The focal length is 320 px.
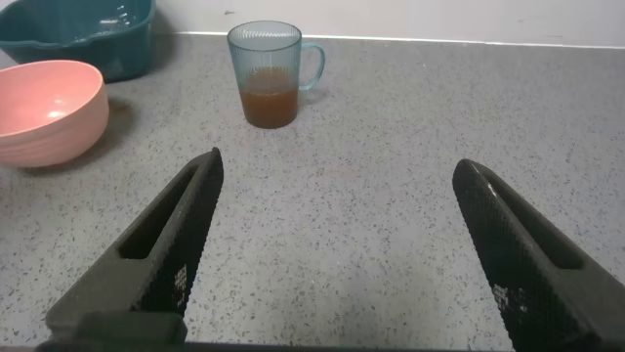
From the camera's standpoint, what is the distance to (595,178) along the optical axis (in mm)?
362

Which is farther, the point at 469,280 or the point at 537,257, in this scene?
the point at 469,280

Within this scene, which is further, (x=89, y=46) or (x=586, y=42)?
(x=586, y=42)

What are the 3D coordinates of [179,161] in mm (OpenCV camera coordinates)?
(-153, -21, 370)

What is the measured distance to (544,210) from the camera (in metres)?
0.33

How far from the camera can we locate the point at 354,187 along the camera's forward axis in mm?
348

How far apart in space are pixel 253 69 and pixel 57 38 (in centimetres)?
41.9

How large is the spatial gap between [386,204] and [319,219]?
0.238 ft

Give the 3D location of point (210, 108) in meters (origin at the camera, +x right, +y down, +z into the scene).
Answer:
(-0.141, -0.101, 0.447)

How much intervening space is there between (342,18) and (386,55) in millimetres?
114

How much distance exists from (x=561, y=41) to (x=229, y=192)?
2.270 feet

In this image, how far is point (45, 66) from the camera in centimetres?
37.8

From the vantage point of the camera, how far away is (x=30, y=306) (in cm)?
25.2

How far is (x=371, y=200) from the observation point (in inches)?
13.20

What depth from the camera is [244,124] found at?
42.2cm

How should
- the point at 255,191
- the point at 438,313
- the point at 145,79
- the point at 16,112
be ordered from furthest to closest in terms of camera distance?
the point at 145,79 → the point at 16,112 → the point at 255,191 → the point at 438,313

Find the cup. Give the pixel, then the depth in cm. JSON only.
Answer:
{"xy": [266, 72], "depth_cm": 35.3}

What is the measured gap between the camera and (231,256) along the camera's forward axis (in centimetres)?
28.8
